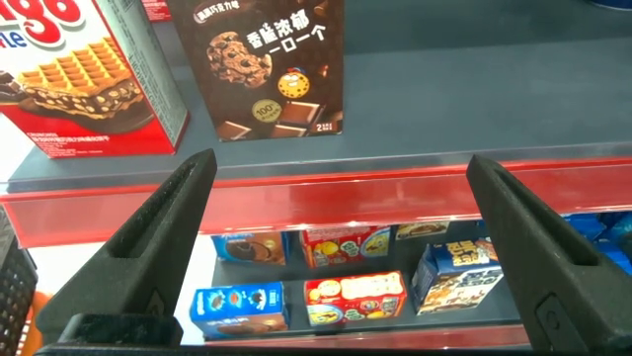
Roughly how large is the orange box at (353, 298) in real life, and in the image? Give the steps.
Physical span ~ 14.0 cm
Endpoints: (306, 304), (406, 292)
Span in the image = sqrt((406 - 306)**2 + (304 - 292)**2) = 101 px
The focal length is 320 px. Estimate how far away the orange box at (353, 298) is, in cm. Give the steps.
Distance = focal length * physical span / span in the image = 320 * 14.0 / 101 = 44.4 cm
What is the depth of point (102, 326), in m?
0.062
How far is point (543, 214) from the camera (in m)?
0.094
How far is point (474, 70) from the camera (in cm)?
27.1
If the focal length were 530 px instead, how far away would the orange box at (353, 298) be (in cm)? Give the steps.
Distance = focal length * physical span / span in the image = 530 * 14.0 / 101 = 73.5 cm
